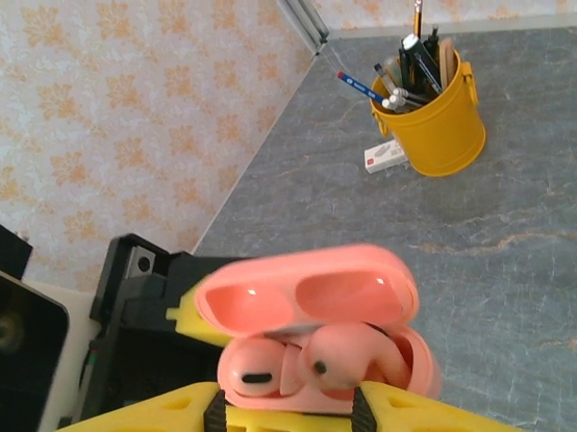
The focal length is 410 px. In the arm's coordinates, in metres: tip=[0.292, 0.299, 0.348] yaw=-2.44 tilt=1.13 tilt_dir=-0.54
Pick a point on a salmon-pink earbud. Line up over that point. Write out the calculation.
Salmon-pink earbud: at (344, 351)
Going straight down, the gripper lands at: (316, 408)
Gap right in the image ≈ 0.013 m
Gap up in the image ≈ 0.010 m
Image right, in the arm's axes = (cos(yaw), sin(yaw)) = (cos(-2.44), sin(-2.44)) = (-0.764, -0.645)
Image up, in the arm's axes = (-sin(yaw), cos(yaw)) = (0.645, -0.764)
Move = gap right × image right + gap up × image up = 0.013 × (-0.764, -0.645) + 0.010 × (0.645, -0.764) = (-0.003, -0.016) m
Target = tip + move = (0.292, 0.299) + (-0.003, -0.016) = (0.289, 0.283) m
Length of the move = √((-0.003)² + (-0.016)²) = 0.016 m
Already lined up (within 0.02 m)? 0.016 < 0.02, so yes
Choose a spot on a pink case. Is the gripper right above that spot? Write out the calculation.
Pink case: at (328, 291)
Going straight down, the gripper lands at: (316, 408)
Gap right in the image ≈ 0.011 m
Gap up in the image ≈ 0.024 m
Image right, in the arm's axes = (cos(yaw), sin(yaw)) = (cos(-2.44), sin(-2.44)) = (-0.764, -0.645)
Image up, in the arm's axes = (-sin(yaw), cos(yaw)) = (0.645, -0.764)
Move = gap right × image right + gap up × image up = 0.011 × (-0.764, -0.645) + 0.024 × (0.645, -0.764) = (0.007, -0.025) m
Target = tip + move = (0.292, 0.299) + (0.007, -0.025) = (0.299, 0.274) m
Length of the move = √(0.007² + (-0.025)²) = 0.026 m
Lined up (within 0.02 m)? 0.026 ≥ 0.02, so no
